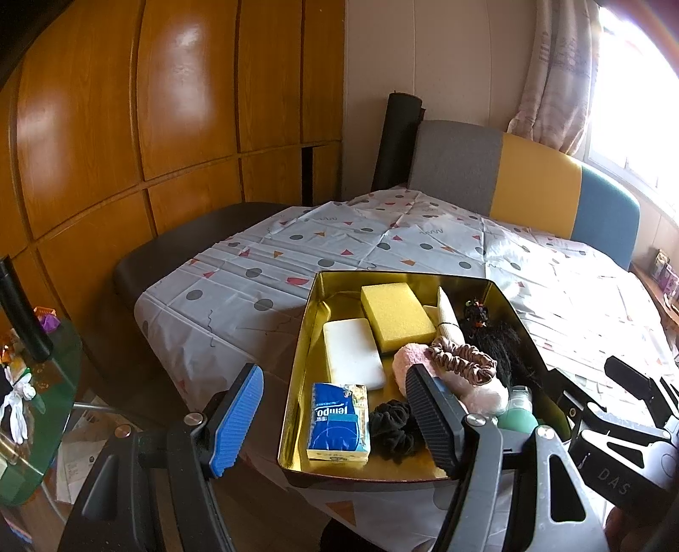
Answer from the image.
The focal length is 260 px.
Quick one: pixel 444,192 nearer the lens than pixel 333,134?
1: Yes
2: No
1
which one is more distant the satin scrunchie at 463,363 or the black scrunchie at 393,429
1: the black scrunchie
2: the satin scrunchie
2
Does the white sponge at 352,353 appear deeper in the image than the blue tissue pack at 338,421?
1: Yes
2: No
1
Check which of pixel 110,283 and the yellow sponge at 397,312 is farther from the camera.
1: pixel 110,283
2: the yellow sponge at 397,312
1
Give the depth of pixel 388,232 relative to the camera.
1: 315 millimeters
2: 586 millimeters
2
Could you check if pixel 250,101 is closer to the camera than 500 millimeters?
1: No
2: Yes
1
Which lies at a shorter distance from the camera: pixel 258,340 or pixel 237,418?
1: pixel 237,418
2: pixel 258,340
1
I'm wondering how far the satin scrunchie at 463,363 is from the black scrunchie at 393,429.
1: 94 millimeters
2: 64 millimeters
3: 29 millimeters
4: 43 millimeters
1
